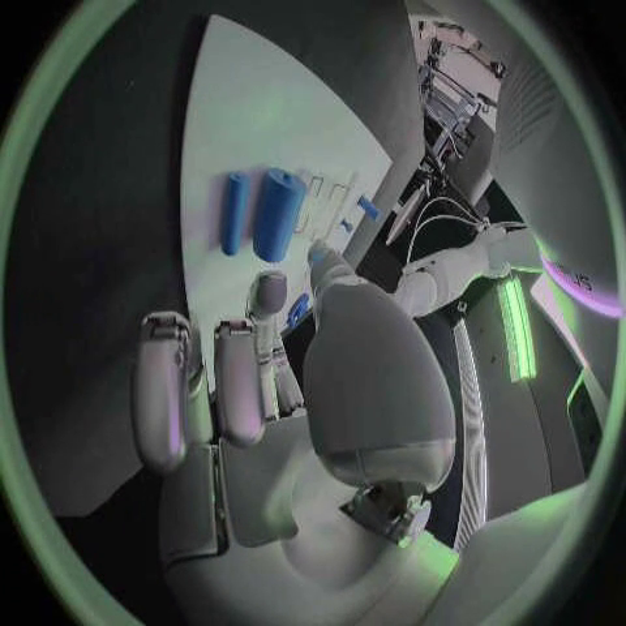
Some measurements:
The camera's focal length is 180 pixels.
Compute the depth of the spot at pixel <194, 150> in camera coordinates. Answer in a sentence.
The spot at pixel <194, 150> has a depth from the camera of 69 millimeters.
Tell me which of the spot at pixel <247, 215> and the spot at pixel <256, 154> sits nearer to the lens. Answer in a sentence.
In the comparison between the spot at pixel <247, 215> and the spot at pixel <256, 154>, the closer to the camera is the spot at pixel <256, 154>.
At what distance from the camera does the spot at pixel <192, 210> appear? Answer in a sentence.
The spot at pixel <192, 210> appears at a camera distance of 91 millimeters.
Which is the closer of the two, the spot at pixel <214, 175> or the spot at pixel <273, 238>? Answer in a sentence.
In this photo, of the spot at pixel <214, 175> and the spot at pixel <273, 238>, the one closer to the camera is the spot at pixel <214, 175>.
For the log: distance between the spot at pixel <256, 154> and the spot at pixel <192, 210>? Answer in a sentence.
The straight-line distance between the spot at pixel <256, 154> and the spot at pixel <192, 210> is 54 millimeters.
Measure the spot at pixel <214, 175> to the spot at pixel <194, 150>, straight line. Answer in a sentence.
distance from the spot at pixel <214, 175> to the spot at pixel <194, 150> is roughly 20 millimeters
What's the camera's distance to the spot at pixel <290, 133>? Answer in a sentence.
The camera depth at the spot at pixel <290, 133> is 109 millimeters.
